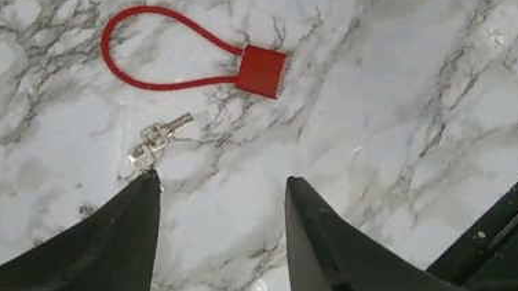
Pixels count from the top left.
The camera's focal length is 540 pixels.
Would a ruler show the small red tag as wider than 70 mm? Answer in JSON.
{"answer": false}
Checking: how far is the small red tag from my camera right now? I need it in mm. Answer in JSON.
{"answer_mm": 387}
